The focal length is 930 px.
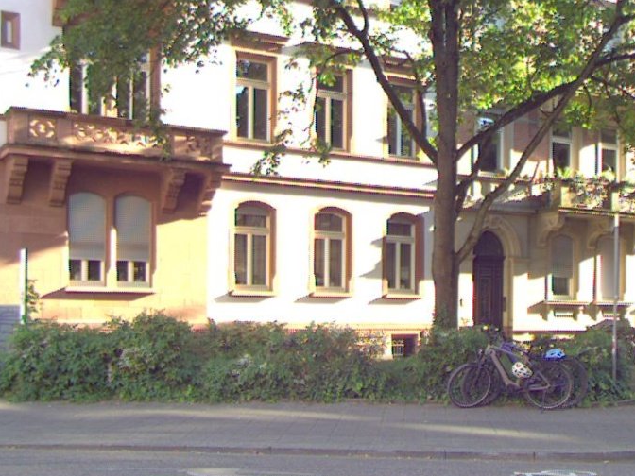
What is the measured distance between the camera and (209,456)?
9657mm

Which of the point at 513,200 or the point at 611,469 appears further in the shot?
the point at 513,200

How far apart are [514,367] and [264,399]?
3819 millimetres

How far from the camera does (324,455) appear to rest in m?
9.79

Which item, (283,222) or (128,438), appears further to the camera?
(283,222)

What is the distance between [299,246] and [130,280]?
195 inches

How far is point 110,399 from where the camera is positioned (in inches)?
570

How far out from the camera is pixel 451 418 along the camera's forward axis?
12334 millimetres

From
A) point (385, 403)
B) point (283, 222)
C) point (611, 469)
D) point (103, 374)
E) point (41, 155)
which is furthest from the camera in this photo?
point (283, 222)

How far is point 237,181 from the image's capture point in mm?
24822

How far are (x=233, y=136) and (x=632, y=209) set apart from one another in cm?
1389

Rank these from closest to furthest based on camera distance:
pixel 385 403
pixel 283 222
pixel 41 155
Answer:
pixel 385 403 < pixel 41 155 < pixel 283 222

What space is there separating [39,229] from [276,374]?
9.60m

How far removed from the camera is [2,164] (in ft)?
70.9

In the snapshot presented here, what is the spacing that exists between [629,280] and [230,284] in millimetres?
15084

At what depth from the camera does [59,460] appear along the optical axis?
9.29 metres

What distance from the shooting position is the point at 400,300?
89.4ft

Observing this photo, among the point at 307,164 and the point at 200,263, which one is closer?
the point at 200,263

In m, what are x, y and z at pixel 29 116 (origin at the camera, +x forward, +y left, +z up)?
(21.44, 6.51, 2.62)

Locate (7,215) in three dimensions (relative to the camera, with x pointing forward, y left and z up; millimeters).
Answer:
(21735, 7170, 469)

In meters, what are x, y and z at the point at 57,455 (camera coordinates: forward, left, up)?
(9.63, 2.71, -2.18)

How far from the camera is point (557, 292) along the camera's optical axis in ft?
98.4

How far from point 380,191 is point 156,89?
9488 millimetres
